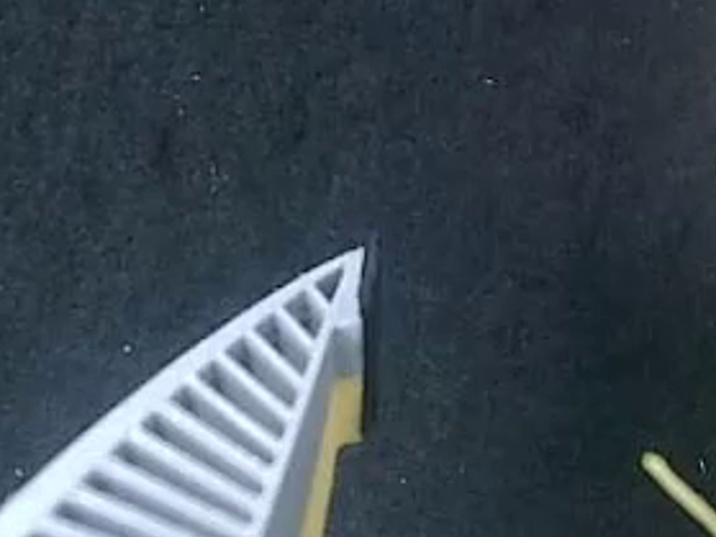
Q: Is the spot at pixel [463, 60] less than 10 cm away from where the picture was taken?
A. Yes
B. No
A: B
Q: How far away does the spot at pixel [542, 533] sit from the point where this was shot?
A. 39.7 cm
B. 18.6 cm
A: B
Q: How far from the camera would you say the spot at pixel [178, 312] is?
A. 19.6 cm
B. 9.2 cm
C. 41.8 cm
A: A
Q: Out of the spot at pixel [142, 427] and the spot at pixel [578, 530], which one is the farther away?
A. the spot at pixel [142, 427]
B. the spot at pixel [578, 530]
A: B
Q: Say the depth of the spot at pixel [55, 158].
A. 20.2 cm
B. 30.4 cm
A: A
Q: From this vantage point, how far off is the spot at pixel [19, 155]?
A. 20.3 cm
B. 42.6 cm
C. 29.4 cm
A: A
